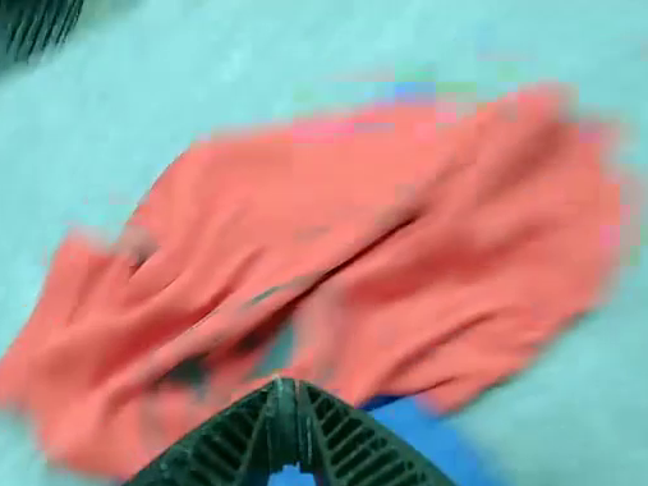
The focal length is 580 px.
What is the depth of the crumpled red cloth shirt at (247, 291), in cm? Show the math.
True span ≈ 32.5 cm
Endpoints: (14, 340), (630, 213)
Span in pixels = √((630 − 14)² + (340 − 213)²) = 629 px
Distance = focal length × true span ÷ span in pixels = 580 × 32.5 ÷ 629 = 30.0 cm
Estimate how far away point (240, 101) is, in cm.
34.4
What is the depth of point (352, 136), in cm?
32.2
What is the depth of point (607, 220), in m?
0.298
